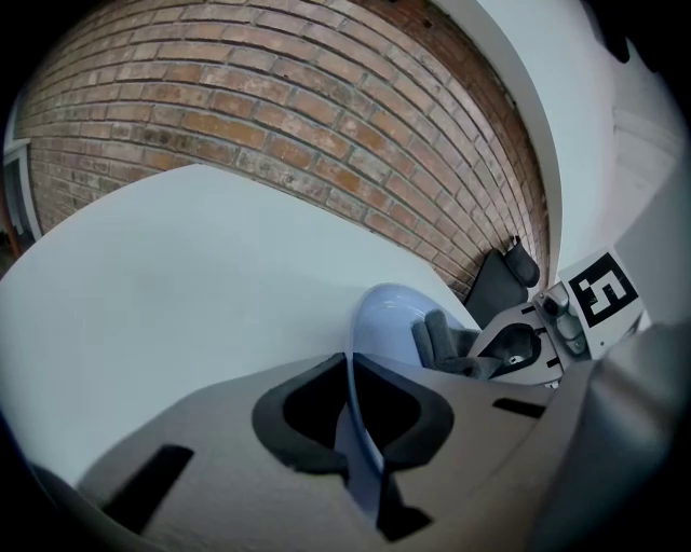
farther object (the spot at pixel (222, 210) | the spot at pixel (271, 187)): the spot at pixel (271, 187)
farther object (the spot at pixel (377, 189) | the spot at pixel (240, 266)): the spot at pixel (377, 189)
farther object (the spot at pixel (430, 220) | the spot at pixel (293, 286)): the spot at pixel (430, 220)
